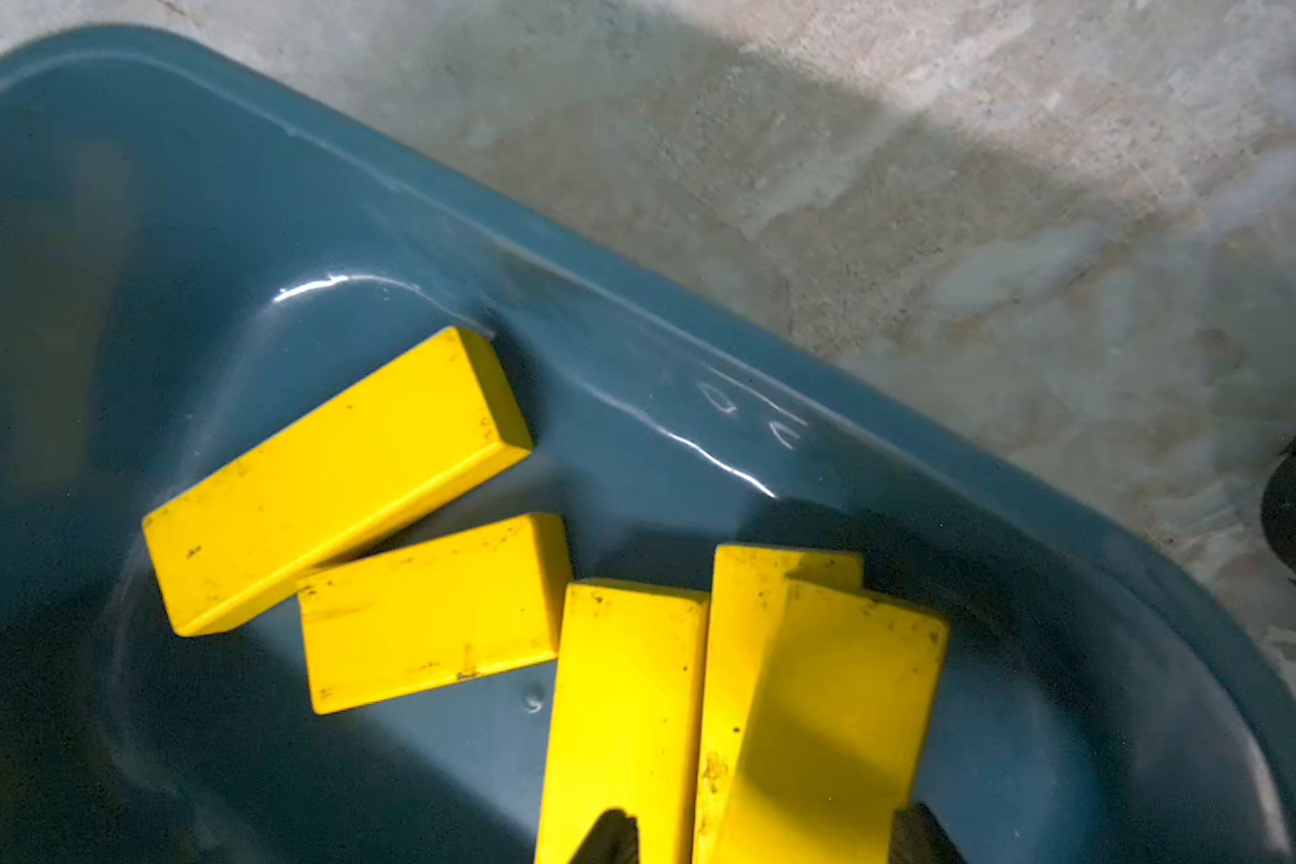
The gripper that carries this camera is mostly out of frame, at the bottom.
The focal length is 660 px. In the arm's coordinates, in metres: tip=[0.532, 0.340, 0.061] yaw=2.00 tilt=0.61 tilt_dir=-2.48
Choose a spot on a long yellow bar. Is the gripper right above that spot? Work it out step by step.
Long yellow bar: pixel (625, 711)
Where the gripper would land: (756, 811)
Error right in the picture ≈ -0.027 m
Error up in the picture ≈ 0.011 m
Picture right, in the arm's axes = (cos(yaw), sin(yaw)) = (cos(2.00), sin(2.00)) = (-0.416, 0.909)
Picture up, in the arm's axes = (-sin(yaw), cos(yaw)) = (-0.909, -0.416)
Move = error right × picture right + error up × picture up = -0.027 × (-0.416, 0.909) + 0.011 × (-0.909, -0.416) = (0.001, -0.029) m
New position = tip + move = (0.532, 0.340) + (0.001, -0.029) = (0.533, 0.311) m
Length of the move = √(0.001² + (-0.029)²) = 0.029 m
Lined up (within 0.02 m)? 0.029 ≥ 0.02, so no
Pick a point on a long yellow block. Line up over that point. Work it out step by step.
Long yellow block: pixel (423, 431)
Where the gripper would land: (756, 811)
Error right in the picture ≈ -0.073 m
Error up in the picture ≈ 0.062 m
Picture right, in the arm's axes = (cos(yaw), sin(yaw)) = (cos(2.00), sin(2.00)) = (-0.416, 0.909)
Picture up, in the arm's axes = (-sin(yaw), cos(yaw)) = (-0.909, -0.416)
Move = error right × picture right + error up × picture up = -0.073 × (-0.416, 0.909) + 0.062 × (-0.909, -0.416) = (-0.026, -0.092) m
New position = tip + move = (0.532, 0.340) + (-0.026, -0.092) = (0.506, 0.248) m
Length of the move = √((-0.026)² + (-0.092)²) = 0.096 m
Already lined up (within 0.02 m)? 0.096 ≥ 0.02, so no
